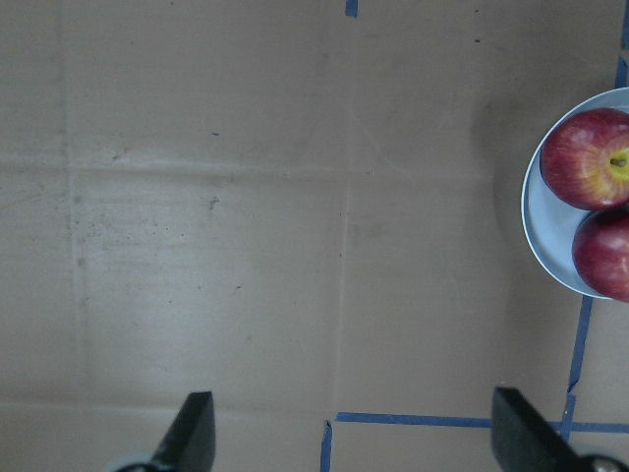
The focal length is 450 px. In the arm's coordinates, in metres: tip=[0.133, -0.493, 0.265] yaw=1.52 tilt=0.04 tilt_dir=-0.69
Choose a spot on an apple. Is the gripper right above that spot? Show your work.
Apple: pixel (584, 161)
Going straight down, the gripper lands at: (336, 264)
Error right in the image: about 0.184 m
Error up in the image: about 0.087 m
Image right, in the arm's axes = (cos(yaw), sin(yaw)) = (cos(1.52), sin(1.52)) = (0.051, 0.999)
Image up, in the arm's axes = (-sin(yaw), cos(yaw)) = (-0.999, 0.051)
Move = error right * image right + error up * image up = 0.184 * (0.051, 0.999) + 0.087 * (-0.999, 0.051) = (-0.078, 0.188) m
Target = tip + move = (0.133, -0.493) + (-0.078, 0.188) = (0.055, -0.305) m
Distance to move = sqrt((-0.078)^2 + 0.188^2) = 0.204 m
Lined up (within 0.02 m)? 0.204 >= 0.02, so no
